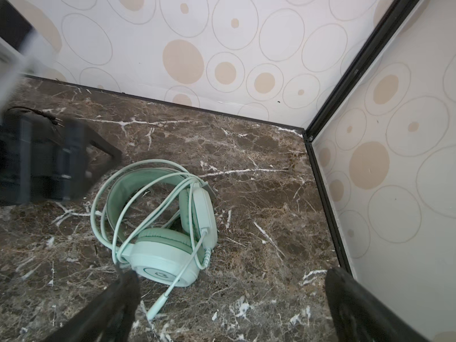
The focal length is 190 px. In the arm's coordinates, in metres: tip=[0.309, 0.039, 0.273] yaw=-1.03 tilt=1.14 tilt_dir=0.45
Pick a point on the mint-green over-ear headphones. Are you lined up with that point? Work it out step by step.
Mint-green over-ear headphones: pixel (161, 252)
Where the gripper would land if lowered vertically: (197, 313)
Offset right in the image ~ -0.058 m
Offset up in the image ~ 0.053 m
Image right, in the arm's axes = (cos(yaw), sin(yaw)) = (cos(-1.03), sin(-1.03)) = (0.515, -0.857)
Image up, in the arm's axes = (-sin(yaw), cos(yaw)) = (0.857, 0.515)
Move = offset right * image right + offset up * image up = -0.058 * (0.515, -0.857) + 0.053 * (0.857, 0.515) = (0.016, 0.077) m
Target = tip + move = (0.309, 0.039) + (0.016, 0.077) = (0.325, 0.116) m
Length of the move = sqrt(0.016**2 + 0.077**2) = 0.079 m
Lined up (within 0.02 m)? 0.079 >= 0.02, so no
